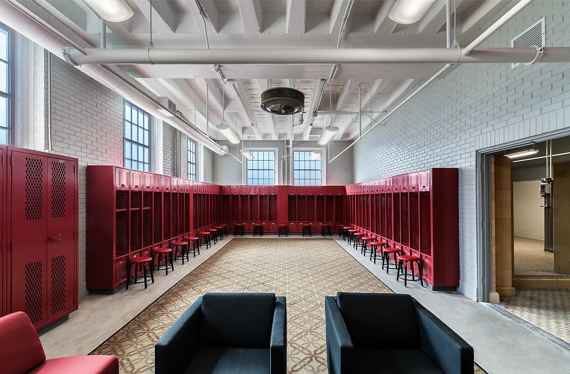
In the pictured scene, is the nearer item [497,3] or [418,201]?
[497,3]

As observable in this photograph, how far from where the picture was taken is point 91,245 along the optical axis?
4.17m

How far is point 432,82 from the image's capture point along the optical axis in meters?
5.02

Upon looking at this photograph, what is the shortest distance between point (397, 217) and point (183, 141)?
7.31m

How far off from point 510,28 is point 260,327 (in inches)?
183

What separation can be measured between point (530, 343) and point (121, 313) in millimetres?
4916

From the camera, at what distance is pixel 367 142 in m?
9.78

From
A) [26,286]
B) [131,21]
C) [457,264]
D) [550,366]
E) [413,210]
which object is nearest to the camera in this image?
[550,366]

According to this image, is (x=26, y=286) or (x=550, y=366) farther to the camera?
(x=26, y=286)

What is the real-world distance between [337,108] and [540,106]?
16.5ft

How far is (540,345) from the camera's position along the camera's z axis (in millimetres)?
2652

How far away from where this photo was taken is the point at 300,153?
12.6 metres

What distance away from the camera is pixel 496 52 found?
7.94 feet

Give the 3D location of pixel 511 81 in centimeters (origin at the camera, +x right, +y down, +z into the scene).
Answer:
(290, -134, 323)

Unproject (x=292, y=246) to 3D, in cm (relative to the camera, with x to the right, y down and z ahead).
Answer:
(24, 193, 825)

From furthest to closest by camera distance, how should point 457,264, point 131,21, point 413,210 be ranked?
point 413,210 > point 457,264 > point 131,21

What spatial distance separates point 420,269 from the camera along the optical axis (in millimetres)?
4582

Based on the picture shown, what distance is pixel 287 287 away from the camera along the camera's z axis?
4.39 m

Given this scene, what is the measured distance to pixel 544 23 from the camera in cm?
286

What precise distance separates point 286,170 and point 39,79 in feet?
31.3

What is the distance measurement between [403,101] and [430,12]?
1.34m

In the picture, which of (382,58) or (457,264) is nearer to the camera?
(382,58)

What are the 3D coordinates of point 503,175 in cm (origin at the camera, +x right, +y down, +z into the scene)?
(348, -18, 403)
